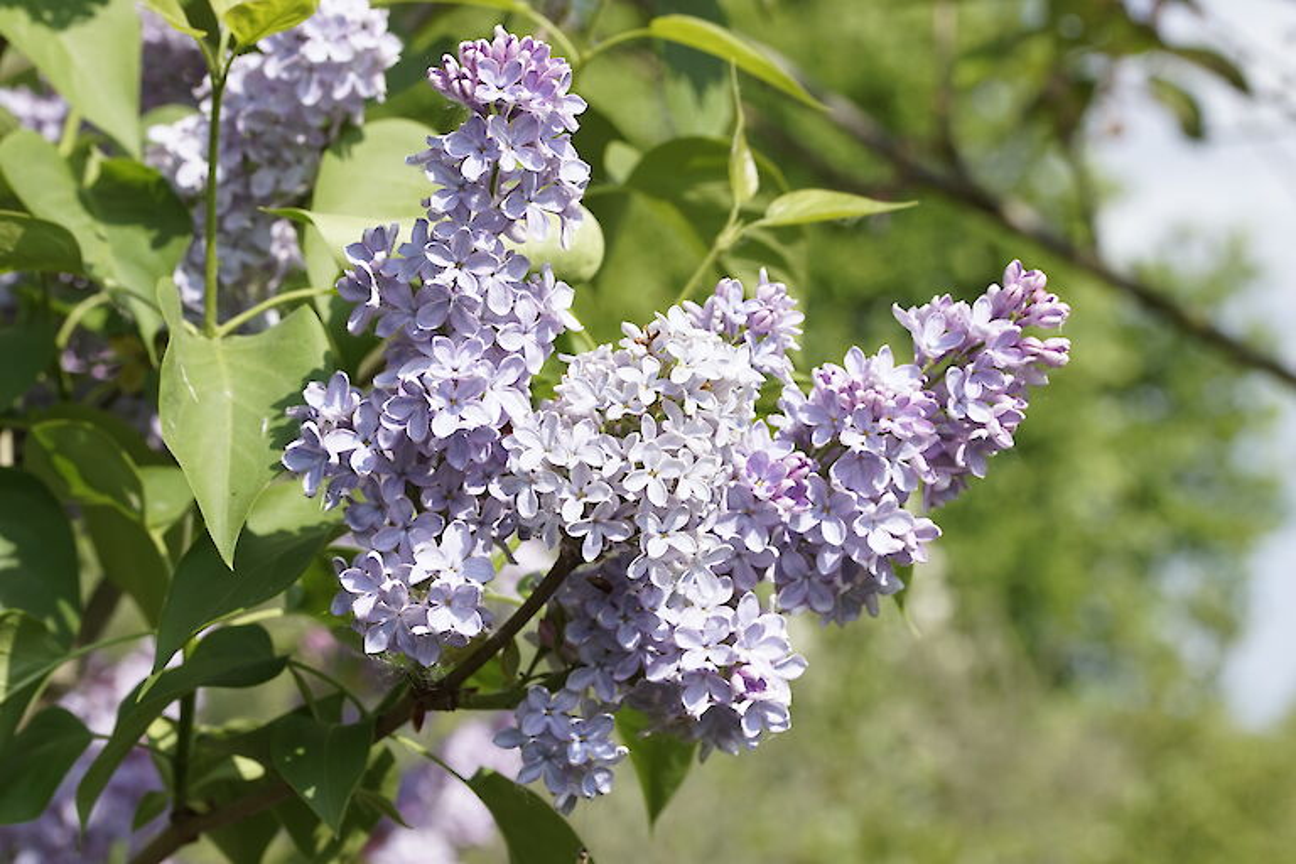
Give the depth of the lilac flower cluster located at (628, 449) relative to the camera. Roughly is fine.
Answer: ~54 centimeters
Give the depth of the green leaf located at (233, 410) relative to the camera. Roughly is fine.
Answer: ~59 centimeters
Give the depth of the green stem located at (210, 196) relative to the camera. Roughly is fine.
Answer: ~64 centimeters
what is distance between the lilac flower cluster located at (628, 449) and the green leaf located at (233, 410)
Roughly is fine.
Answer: ~11 centimeters
